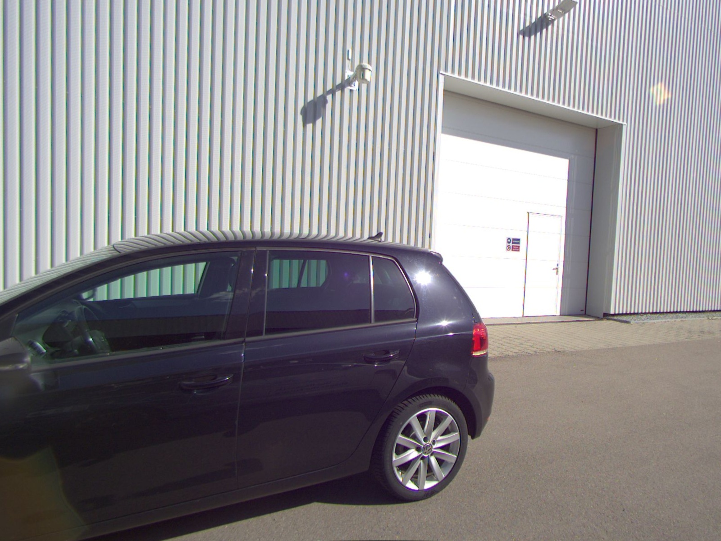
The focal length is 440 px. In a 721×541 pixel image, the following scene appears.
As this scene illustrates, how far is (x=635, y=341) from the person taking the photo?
24.5ft

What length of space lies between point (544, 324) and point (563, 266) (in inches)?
89.3

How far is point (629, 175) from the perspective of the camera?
401 inches

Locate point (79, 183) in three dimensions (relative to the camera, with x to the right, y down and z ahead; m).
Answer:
(-3.47, -1.04, 5.71)

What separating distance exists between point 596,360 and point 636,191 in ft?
20.5

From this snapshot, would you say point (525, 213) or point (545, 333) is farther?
point (525, 213)

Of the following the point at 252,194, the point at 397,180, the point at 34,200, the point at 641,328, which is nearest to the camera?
the point at 34,200

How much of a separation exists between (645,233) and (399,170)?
23.2 ft

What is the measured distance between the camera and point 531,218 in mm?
9837

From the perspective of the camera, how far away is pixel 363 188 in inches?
287

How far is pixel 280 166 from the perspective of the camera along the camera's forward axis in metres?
6.74

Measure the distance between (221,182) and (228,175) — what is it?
16 cm

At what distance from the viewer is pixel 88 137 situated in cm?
574

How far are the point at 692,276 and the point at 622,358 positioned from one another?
751cm

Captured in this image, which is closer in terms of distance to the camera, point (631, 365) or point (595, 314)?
point (631, 365)

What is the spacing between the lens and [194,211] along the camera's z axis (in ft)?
20.6

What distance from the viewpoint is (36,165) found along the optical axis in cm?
553

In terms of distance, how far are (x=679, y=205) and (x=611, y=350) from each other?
22.8 feet

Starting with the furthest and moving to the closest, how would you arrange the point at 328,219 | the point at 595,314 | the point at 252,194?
the point at 595,314
the point at 328,219
the point at 252,194

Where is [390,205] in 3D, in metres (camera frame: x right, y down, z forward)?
(0.52, -1.07, 7.57)

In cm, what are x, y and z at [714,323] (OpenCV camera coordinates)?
(811, 116, 973)

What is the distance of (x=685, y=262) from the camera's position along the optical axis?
11.4 metres

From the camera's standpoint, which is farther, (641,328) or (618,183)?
(618,183)
